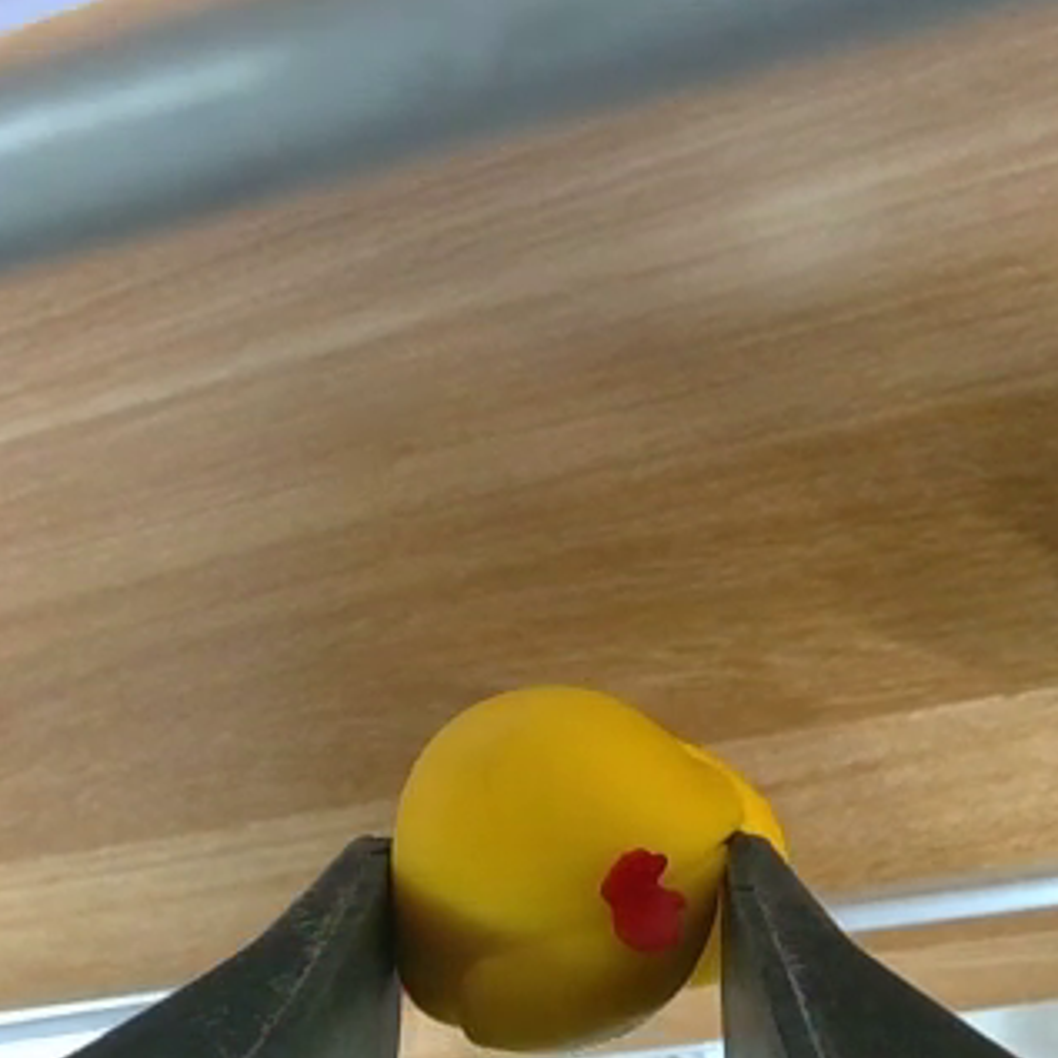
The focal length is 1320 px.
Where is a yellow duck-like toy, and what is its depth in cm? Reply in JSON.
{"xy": [562, 832], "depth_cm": 13.0}
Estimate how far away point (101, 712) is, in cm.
20.6
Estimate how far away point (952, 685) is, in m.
0.17
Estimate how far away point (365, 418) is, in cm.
20.7
